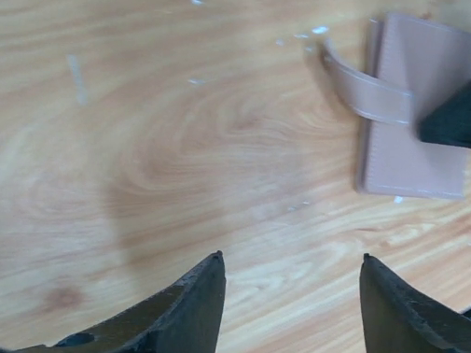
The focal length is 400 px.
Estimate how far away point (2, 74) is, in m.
0.18
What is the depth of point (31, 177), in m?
0.18
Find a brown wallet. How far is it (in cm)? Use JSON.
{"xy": [422, 54], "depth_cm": 24.3}
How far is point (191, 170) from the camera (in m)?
0.21
